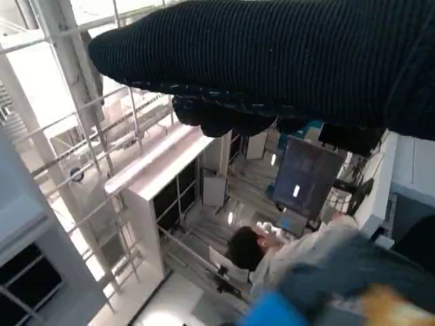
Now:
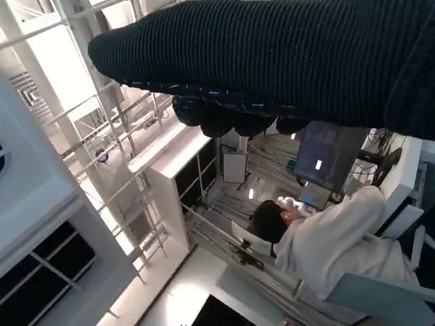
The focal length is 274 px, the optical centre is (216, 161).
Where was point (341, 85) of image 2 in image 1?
on the gripper
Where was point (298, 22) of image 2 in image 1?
on the gripper
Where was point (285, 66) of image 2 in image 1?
on the gripper
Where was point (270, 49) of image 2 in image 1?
on the gripper
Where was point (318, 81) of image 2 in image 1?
on the gripper
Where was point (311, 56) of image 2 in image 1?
on the gripper
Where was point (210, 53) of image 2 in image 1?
on the gripper
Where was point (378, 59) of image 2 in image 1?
on the gripper
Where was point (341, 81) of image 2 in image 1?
on the gripper
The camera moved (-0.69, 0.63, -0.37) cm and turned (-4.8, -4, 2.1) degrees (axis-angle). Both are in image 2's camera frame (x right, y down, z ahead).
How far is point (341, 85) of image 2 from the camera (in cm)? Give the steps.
Same point in image 1: it moves with the camera, so can't triangulate
Estimated depth ≈ 5.9 cm
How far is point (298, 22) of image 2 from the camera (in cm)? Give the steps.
Same point in image 1: it moves with the camera, so can't triangulate
Estimated depth ≈ 6.0 cm
